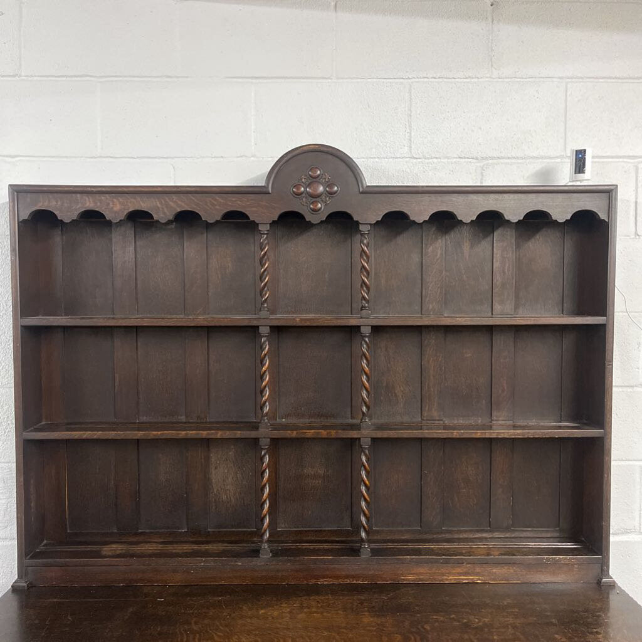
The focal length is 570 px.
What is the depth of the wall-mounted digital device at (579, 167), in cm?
178.7
